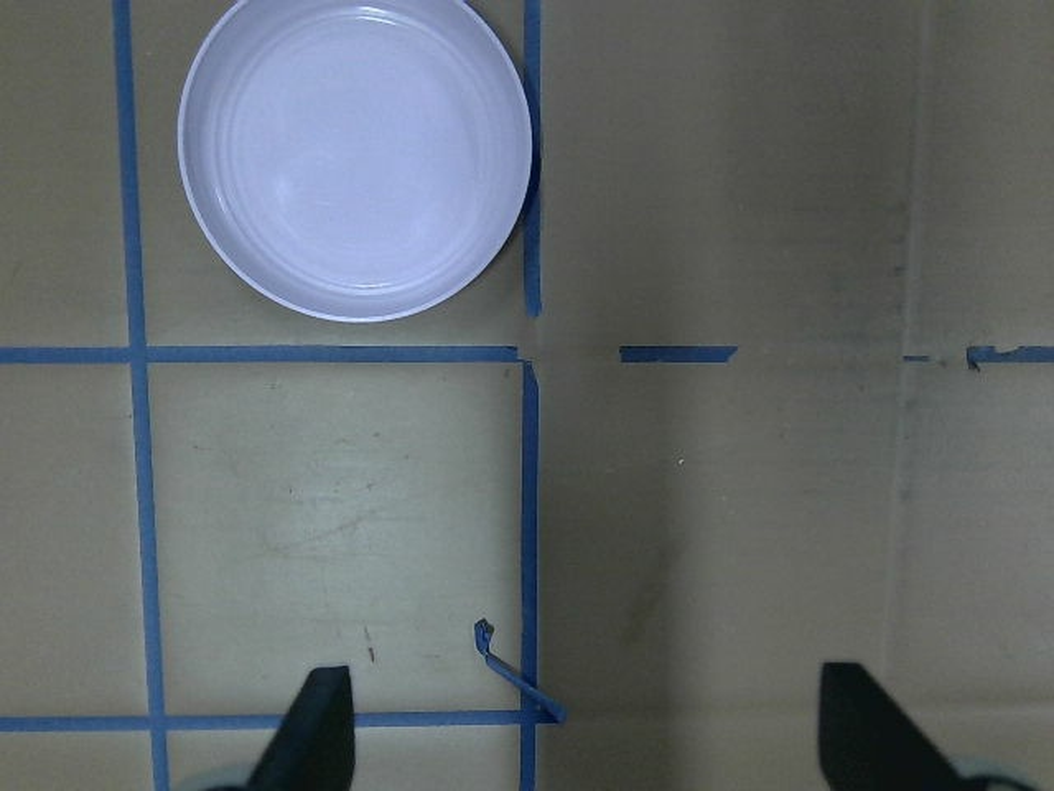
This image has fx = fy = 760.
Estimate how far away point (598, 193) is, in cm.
46.8
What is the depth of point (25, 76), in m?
0.45
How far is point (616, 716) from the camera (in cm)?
50.8
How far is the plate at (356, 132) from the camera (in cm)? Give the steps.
Physical size ~ 20.1 cm
Edges: (180, 160), (531, 160)
Size in pixels = 531 - 180 = 351 px
Depth = focal length * physical size / size in pixels = 760 * 20.1 / 351 = 43.5 cm
